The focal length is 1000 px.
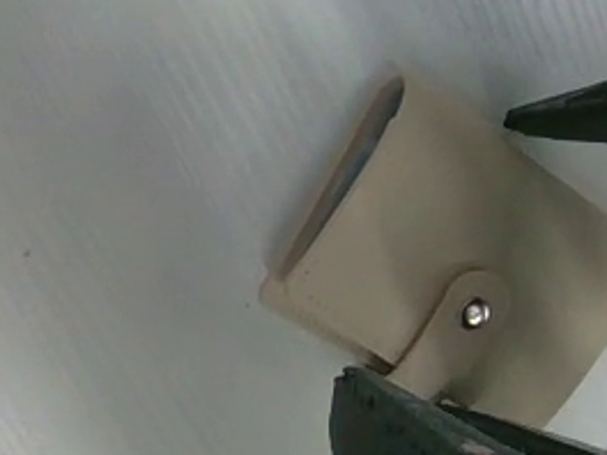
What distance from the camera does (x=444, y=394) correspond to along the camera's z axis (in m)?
0.316

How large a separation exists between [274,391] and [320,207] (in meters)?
0.059

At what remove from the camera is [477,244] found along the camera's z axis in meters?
0.312

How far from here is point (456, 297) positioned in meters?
0.310

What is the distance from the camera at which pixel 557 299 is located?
32.8cm

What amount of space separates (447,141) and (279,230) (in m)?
0.053

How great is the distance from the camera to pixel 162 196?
0.932ft

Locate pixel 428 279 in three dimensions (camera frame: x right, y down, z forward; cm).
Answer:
(3.4, 1.5, 30.8)

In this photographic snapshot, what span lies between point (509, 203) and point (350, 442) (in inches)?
7.25

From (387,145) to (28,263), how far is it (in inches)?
4.21

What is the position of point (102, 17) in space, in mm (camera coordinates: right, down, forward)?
(-54, -57, 267)

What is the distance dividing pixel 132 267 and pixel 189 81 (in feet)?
0.181

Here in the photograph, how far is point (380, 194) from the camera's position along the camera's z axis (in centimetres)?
29.8

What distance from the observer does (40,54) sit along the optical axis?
261 millimetres

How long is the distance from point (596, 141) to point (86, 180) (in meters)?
0.148

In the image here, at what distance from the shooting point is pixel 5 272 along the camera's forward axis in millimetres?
267

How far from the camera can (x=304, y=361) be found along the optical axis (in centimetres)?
31.6

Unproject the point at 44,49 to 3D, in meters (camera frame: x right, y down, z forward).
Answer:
(-0.069, -0.048, 0.261)
